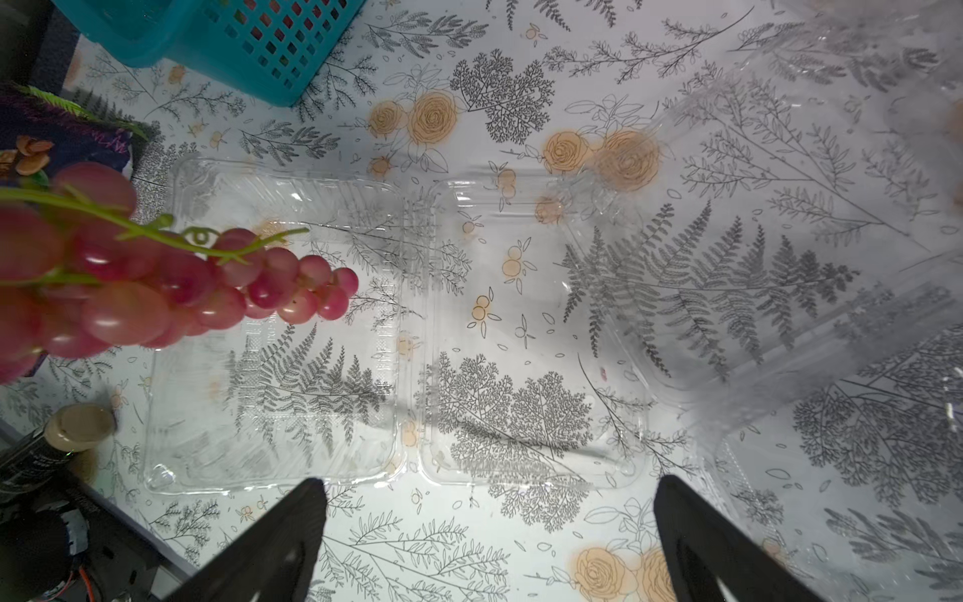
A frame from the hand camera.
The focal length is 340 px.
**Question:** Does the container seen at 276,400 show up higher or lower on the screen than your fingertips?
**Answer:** Higher.

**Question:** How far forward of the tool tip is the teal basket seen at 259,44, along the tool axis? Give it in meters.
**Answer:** About 0.223 m.

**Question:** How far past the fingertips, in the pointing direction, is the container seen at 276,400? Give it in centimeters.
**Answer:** About 14.5 cm.

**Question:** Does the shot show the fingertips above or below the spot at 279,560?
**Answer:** Above.

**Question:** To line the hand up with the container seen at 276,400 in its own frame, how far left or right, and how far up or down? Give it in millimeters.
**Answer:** Left: 169 mm, down: 97 mm.

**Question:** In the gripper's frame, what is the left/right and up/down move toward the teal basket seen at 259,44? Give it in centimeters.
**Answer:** Left: 16.2 cm, up: 13.4 cm.

